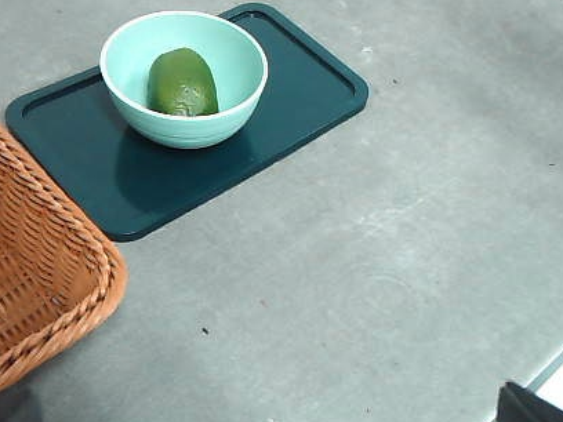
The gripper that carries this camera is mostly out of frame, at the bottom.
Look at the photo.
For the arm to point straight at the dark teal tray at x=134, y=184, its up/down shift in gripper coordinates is 0.042 m down.
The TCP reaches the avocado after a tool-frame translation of 0.068 m to the left, 0.024 m up and 0.367 m forward.
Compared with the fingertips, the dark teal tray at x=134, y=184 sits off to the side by 0.102 m to the left.
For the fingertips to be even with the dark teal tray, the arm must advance 0.342 m.
